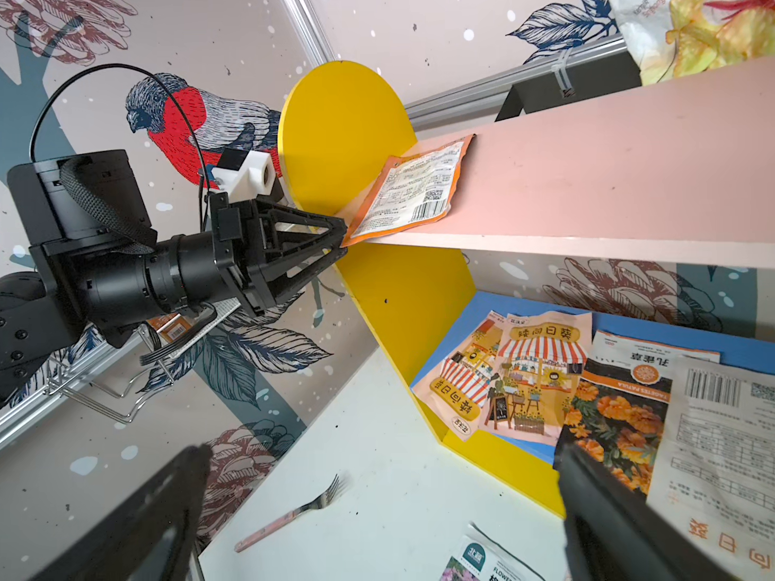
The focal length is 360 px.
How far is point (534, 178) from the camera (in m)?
0.262
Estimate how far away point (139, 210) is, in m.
0.272
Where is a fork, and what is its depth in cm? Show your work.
Pixel: (325, 498)
Edge pixels: (254, 543), (343, 482)
Span in the image = √((343 - 254)² + (543 - 482)²) = 108 px
True span ≈ 17.7 cm
Depth = focal length × true span / span in the image = 360 × 17.7 / 108 = 59.0 cm
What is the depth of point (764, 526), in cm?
26.1
